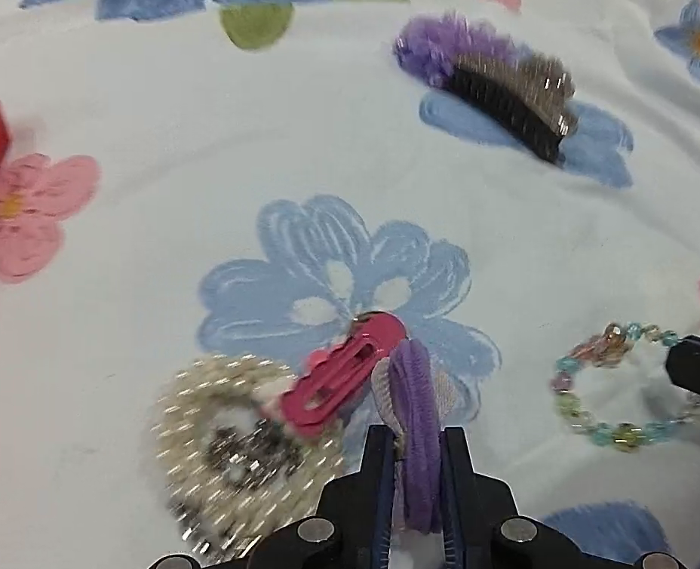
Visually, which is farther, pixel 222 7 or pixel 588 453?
pixel 222 7

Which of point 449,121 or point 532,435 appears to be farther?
point 449,121

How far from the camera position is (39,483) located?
0.383 feet

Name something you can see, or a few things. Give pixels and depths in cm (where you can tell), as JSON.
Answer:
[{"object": "purple hair tie", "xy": [416, 408]}, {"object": "pink hair clip", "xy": [345, 382], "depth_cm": 14.1}, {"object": "purple-and-black hair comb", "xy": [495, 84], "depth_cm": 25.5}, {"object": "flowered bedspread", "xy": [299, 144], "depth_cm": 21.9}]

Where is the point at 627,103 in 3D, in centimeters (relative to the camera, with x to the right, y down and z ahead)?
(24.3, -17.1, 34.4)

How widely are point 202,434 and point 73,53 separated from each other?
261 mm

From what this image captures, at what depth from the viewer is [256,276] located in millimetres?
175

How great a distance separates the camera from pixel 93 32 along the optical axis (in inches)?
9.82

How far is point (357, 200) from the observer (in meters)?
0.205

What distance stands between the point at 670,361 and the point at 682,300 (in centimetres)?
7.9

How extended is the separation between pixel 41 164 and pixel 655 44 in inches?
23.62

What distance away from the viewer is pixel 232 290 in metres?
0.170

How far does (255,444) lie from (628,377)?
15.5 cm

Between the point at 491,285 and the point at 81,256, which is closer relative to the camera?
the point at 81,256

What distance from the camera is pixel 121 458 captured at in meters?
0.128

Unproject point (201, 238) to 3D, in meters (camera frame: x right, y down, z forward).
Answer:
(-0.060, -0.019, 0.180)

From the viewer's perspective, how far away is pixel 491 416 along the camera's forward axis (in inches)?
6.12

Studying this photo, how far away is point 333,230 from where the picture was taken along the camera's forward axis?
19.3cm
